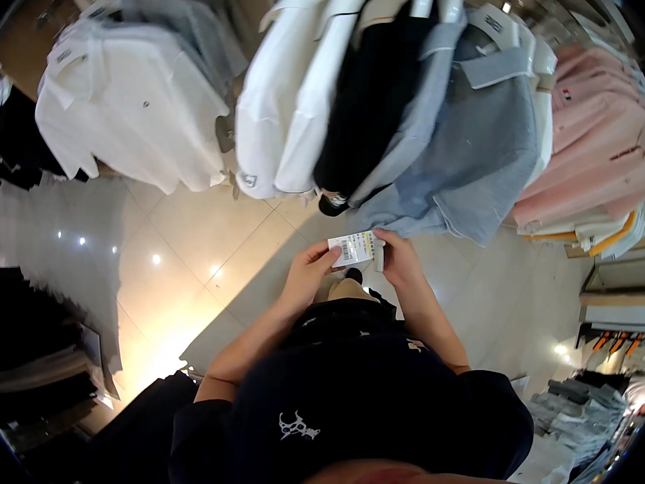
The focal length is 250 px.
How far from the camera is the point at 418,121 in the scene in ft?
0.885

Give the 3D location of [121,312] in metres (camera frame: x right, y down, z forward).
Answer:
(-1.320, 0.491, 1.189)

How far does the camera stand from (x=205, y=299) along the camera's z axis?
1274 mm

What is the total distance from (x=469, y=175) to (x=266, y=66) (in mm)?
385

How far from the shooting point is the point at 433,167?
1.570 ft

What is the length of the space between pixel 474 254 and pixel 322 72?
155.0 cm

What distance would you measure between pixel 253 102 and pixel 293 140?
83 millimetres

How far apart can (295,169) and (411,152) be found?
18.8 centimetres

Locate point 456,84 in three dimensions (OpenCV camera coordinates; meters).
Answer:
(0.229, -0.260, 0.308)

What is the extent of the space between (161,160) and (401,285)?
2.439ft

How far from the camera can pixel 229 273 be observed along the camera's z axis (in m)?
1.282

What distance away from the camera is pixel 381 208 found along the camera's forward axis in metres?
0.433

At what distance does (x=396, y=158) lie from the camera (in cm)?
33.0

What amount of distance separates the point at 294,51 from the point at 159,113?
42.0 centimetres

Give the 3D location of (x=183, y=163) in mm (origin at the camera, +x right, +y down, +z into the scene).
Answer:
(-440, -241, 666)

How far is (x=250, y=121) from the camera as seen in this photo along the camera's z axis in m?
0.282

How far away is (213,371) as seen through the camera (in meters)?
0.343

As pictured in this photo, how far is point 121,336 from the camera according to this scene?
115.3 centimetres
